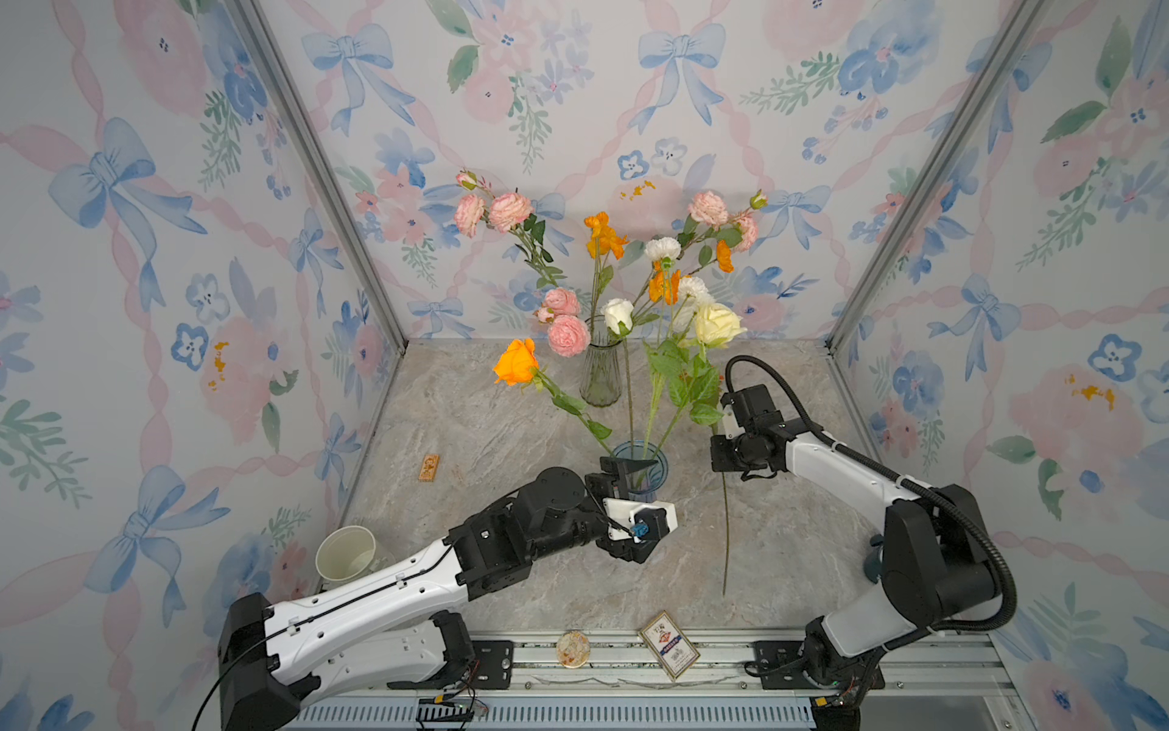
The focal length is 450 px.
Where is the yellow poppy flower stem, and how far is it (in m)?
(603, 241), 0.863 m
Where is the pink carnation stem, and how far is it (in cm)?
(568, 334), 77.6 cm
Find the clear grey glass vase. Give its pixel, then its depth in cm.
(600, 377), 102.7 cm
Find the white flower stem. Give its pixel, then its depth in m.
(684, 295), 0.769 m
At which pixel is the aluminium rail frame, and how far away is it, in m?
(738, 680), 0.746 m
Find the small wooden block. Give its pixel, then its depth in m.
(430, 463), 0.988 m
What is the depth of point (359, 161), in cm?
90.2
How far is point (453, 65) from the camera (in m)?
0.778
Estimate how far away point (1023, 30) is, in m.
0.706
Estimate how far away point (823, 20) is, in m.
0.733
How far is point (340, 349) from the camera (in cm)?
99.3
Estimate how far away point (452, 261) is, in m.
1.074
